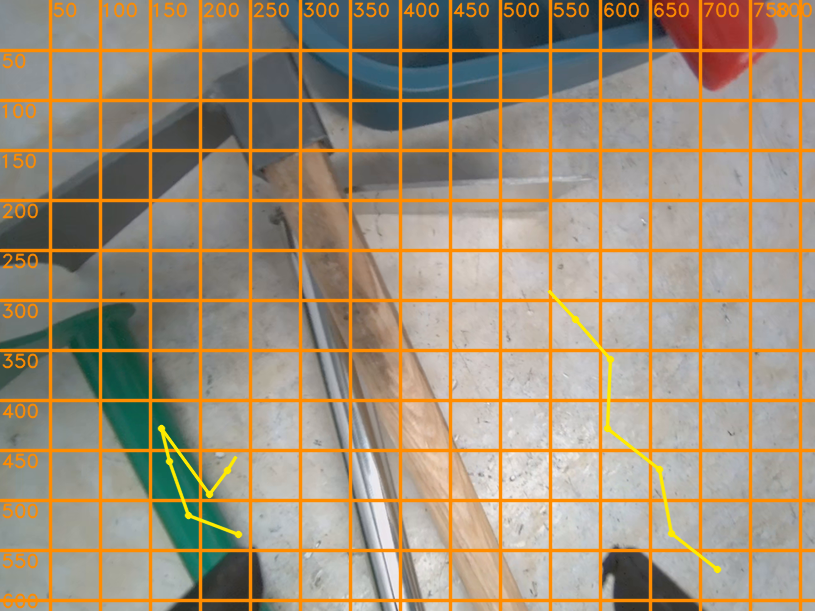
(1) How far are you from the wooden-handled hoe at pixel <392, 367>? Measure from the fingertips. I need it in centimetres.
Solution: 8.2 centimeters.
